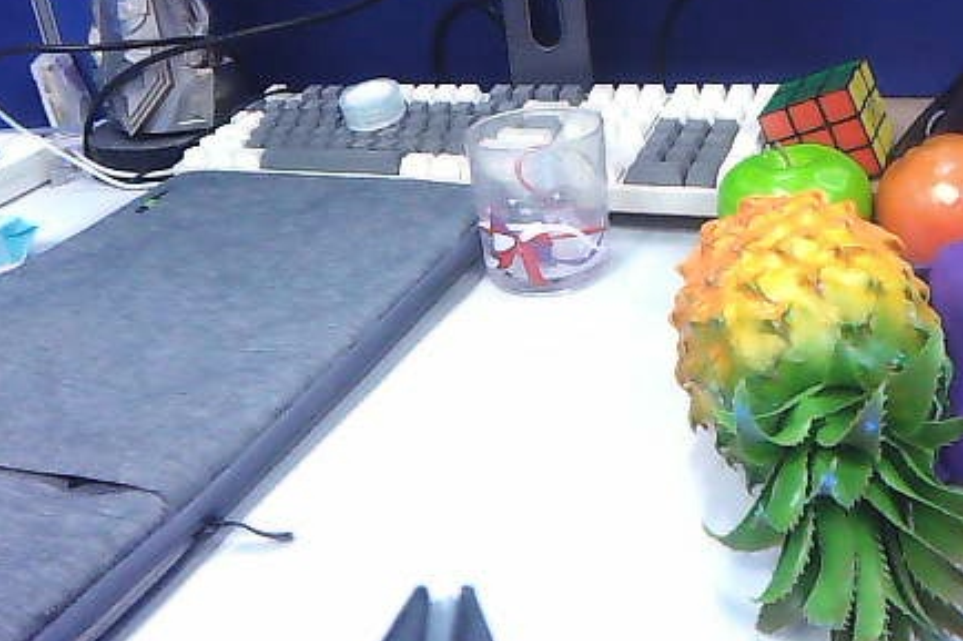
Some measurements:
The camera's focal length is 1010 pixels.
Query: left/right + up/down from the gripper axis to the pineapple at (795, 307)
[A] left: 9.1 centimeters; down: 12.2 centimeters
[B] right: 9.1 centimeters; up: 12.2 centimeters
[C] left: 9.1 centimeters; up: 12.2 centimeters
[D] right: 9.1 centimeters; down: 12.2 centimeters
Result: [D]
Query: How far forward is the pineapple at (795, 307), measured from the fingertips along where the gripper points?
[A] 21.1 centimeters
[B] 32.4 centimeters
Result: [A]
